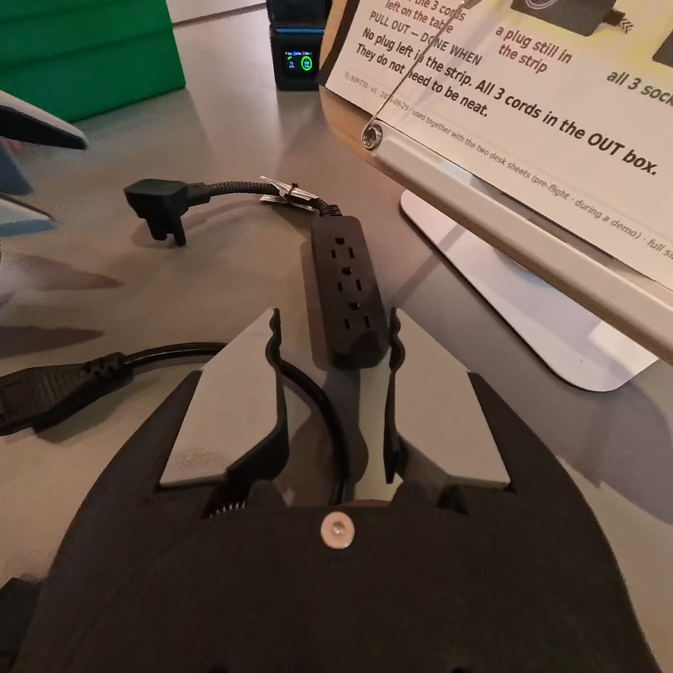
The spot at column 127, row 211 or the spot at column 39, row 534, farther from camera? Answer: the spot at column 127, row 211
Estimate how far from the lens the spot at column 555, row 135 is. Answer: 0.117 meters
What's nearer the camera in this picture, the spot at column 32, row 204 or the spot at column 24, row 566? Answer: the spot at column 24, row 566
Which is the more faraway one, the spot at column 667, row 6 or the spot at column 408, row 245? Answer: the spot at column 408, row 245
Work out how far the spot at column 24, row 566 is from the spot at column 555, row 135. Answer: 0.305 meters
